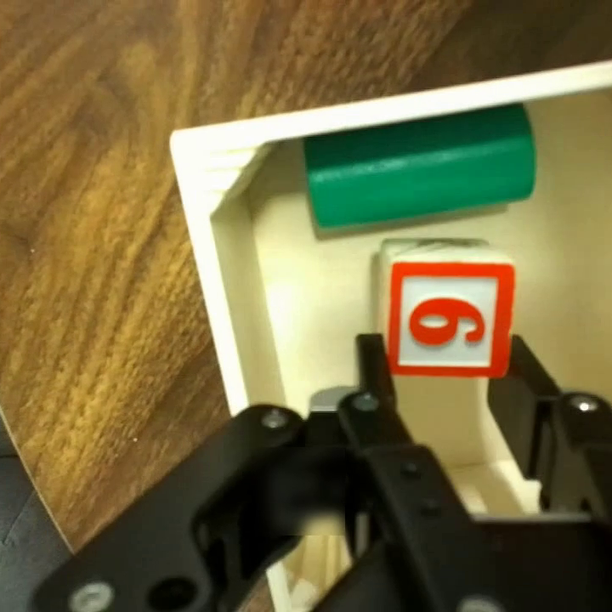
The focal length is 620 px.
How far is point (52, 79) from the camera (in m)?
0.189
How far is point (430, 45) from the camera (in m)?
0.185
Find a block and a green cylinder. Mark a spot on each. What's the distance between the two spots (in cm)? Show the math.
Block: at (444, 279), depth ≈ 15.2 cm
Green cylinder: at (426, 167), depth ≈ 16.9 cm
Difference across the image ≈ 3.1 cm
Depth difference = 16.9 − 15.2 = 1.7 cm
Total distance = √(difference across the image² + depth difference²) = √(3.1² + 1.7²) = 3.5 cm
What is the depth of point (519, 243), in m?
0.201
